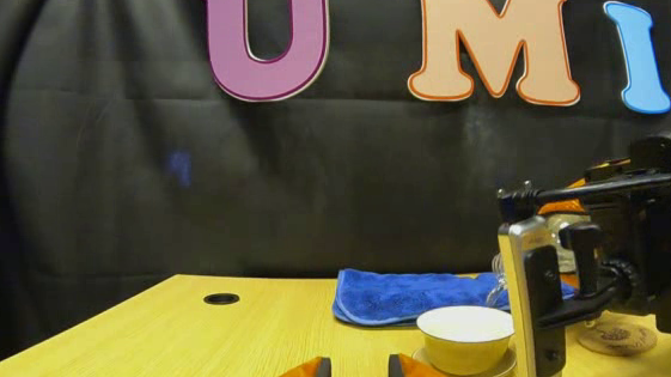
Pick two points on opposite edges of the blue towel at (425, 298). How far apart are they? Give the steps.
Physical span ≈ 17.5 cm
Edges: (335, 297), (485, 300)
Apparent span = √((485 - 335)² + (300 - 297)²) = 150 px
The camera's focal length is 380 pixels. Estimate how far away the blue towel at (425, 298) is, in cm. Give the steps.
Distance from the camera = focal length × physical span / apparent span = 380 × 17.5 / 150 = 44.3 cm
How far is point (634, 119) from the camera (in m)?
0.613
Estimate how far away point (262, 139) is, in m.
0.610
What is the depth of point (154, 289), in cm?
52.6
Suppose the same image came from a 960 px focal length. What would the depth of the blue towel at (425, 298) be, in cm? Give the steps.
Distance from the camera = focal length × physical span / apparent span = 960 × 17.5 / 150 = 112.0 cm
